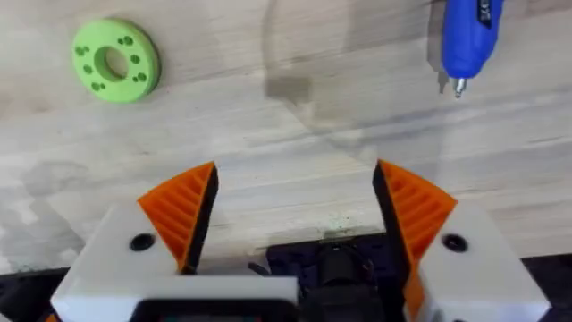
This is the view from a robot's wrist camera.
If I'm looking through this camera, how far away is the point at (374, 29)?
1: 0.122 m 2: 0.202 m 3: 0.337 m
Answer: 3: 0.337 m
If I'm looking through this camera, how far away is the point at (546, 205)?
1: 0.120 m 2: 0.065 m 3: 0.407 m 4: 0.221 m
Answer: 3: 0.407 m
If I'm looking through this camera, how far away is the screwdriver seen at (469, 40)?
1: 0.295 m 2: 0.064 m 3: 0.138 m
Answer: 1: 0.295 m
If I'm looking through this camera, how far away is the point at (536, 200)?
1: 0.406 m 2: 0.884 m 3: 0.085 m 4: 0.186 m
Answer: 1: 0.406 m
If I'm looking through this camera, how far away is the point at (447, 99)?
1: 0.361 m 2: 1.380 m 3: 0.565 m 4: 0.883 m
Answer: 1: 0.361 m
